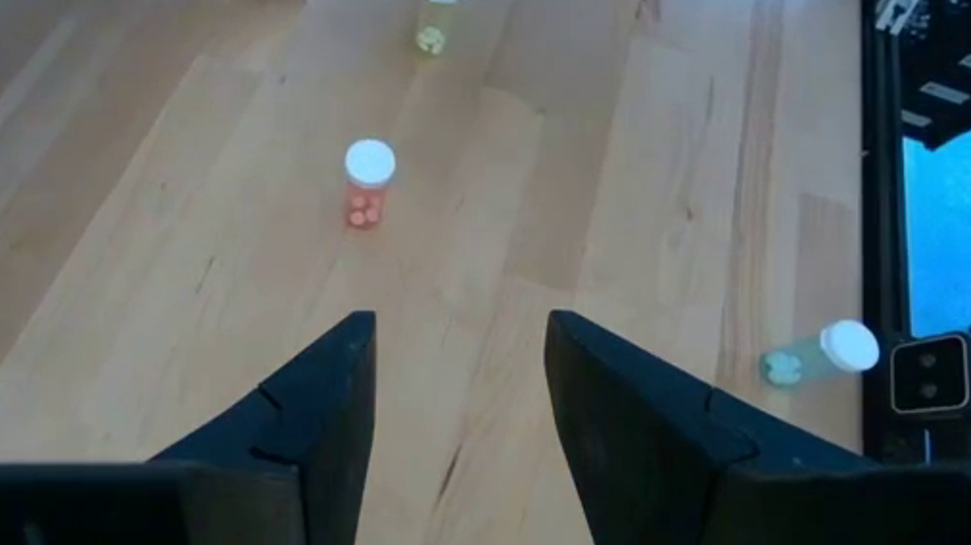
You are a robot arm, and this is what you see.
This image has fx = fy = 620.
1. Moving the white cap near (847, 338) the greatest distance sideways to touch a side border, which border, left or right, would it touch?
Left.
2. Which side of the white cap near (847, 338) would I tap, right or left as seen in the image, to move it farther from the pink bottle near (369, 154)?
Left.
3. With pixel rows counted downward from the top edge, which has the smaller row number, the white cap near (847, 338) or the pink bottle near (369, 154)?
The pink bottle.
4. If your eyes travel up the frame, which of the pink bottle near (369, 154) or the white cap near (847, 338) is the final one they meet?
The pink bottle.
